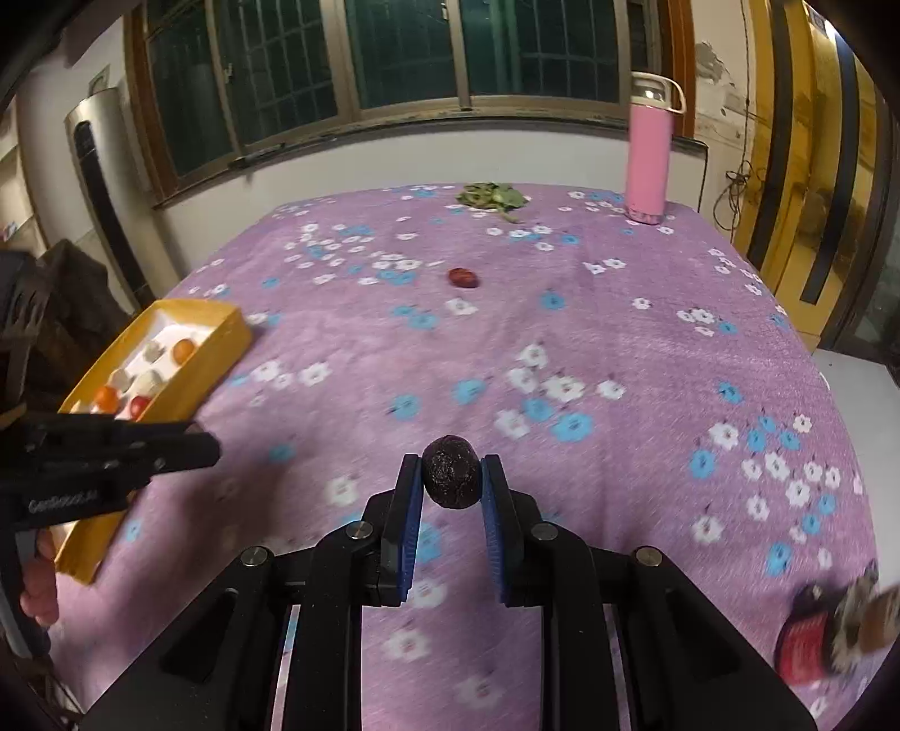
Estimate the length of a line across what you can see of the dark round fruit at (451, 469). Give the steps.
Actual size ≈ 2.6 cm
Edge pixels: (451, 435), (451, 509)
Apparent size = 509 − 435 = 74 px
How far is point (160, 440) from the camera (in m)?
0.117
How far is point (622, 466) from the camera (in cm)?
17.7
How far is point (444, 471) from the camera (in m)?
0.108
